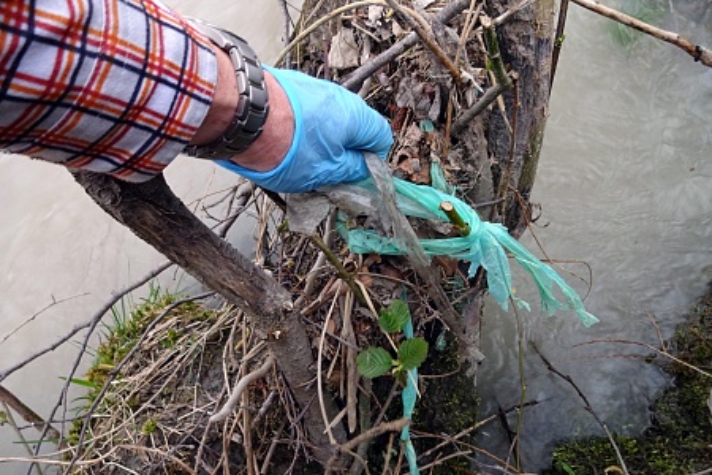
What's the depth to the wristwatch? -> Approx. 26.8 inches.
The crumpled plastic bag @ (467,247) — depth? -> Approx. 34.7 inches.
Okay, the surface at (321,361) versus the driftwood @ (220,277): which one's closer to the camera? -> The driftwood @ (220,277).
How much farther from the viewer is the surface at (198,258) than the surface at (62,35)? -> Approx. 7.3 inches.
Find the distance between the blue latex glove and the camera. -> Approx. 30.6 inches.
Roughly how far is the blue latex glove @ (321,136) from the wristwatch @ (246,102) in the actual scene? -> Approx. 4.2 inches.
How far away from the viewer does the surface at (298,167) sit? -> Approx. 30.2 inches.
